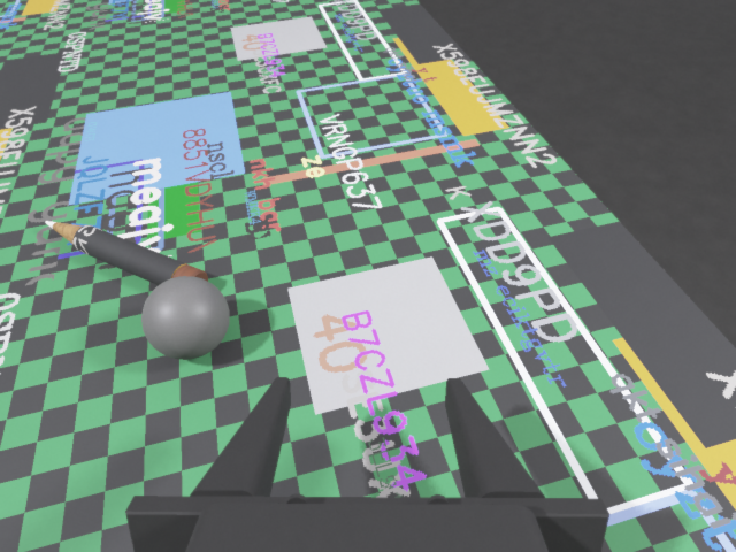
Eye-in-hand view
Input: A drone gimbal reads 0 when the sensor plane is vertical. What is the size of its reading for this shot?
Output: 48°
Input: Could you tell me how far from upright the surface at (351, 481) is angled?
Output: 90°
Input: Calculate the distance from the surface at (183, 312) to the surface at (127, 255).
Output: 0.080m
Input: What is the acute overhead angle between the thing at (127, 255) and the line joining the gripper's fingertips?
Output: 27°
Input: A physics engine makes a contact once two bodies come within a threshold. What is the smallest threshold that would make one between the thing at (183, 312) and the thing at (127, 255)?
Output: 0.007m
